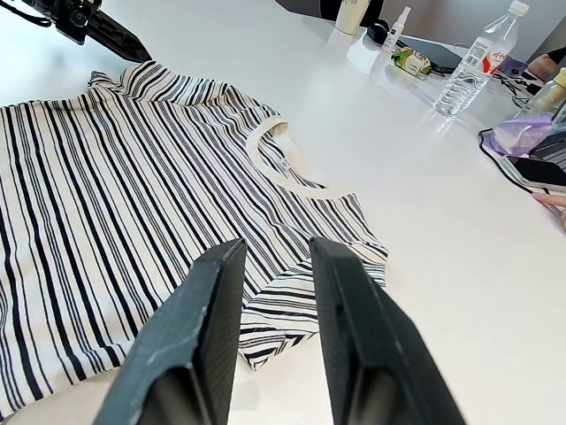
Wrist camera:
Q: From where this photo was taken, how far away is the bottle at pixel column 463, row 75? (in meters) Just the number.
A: 0.551
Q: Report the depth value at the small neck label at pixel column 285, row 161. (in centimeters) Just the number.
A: 33.4
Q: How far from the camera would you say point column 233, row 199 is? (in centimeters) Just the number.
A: 27.6
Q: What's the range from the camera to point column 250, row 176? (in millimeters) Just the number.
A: 303
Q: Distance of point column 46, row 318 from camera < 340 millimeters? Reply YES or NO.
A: YES
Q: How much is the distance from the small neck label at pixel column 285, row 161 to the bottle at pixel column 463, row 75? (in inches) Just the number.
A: 19.2
